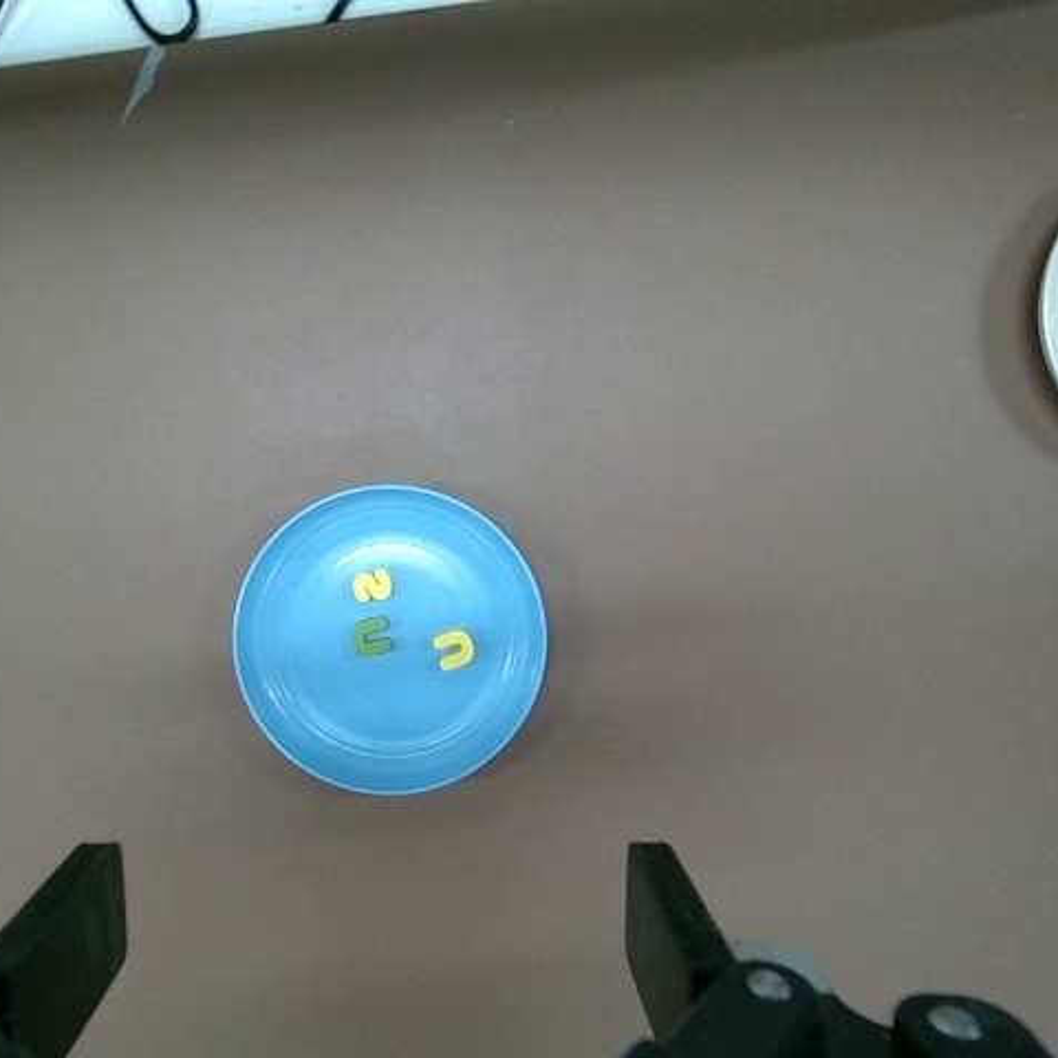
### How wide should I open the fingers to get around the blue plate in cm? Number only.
19.8

